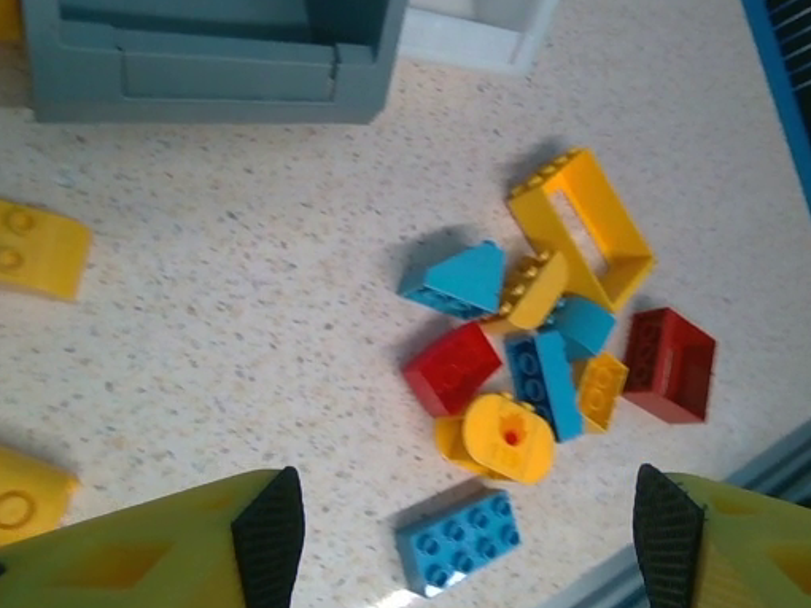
(1) In a mirror-image copy of the picture, is the blue brick seen at (452, 545) farther left than the red lego seen at (681, 355)?
Solution: no
(2) If a wiper moved rightward across the whole photo, which would it pass later, the red lego seen at (681, 355) or the blue brick seen at (452, 545)?
Solution: the red lego
(3) If y increases upward from the bottom of the image, is the y of the red lego seen at (681, 355) minus the y of the blue brick seen at (452, 545) negative or positive?
Solution: positive
(4) Where would you grab the grey bin seen at (177, 5), its right or left side, to pull it out toward the nearest side edge of the image?
Solution: left
(5) If a background remover erased everything farther away than the nearer of the blue brick seen at (452, 545) and the red lego seen at (681, 355), would the blue brick seen at (452, 545) be erased?
Solution: no
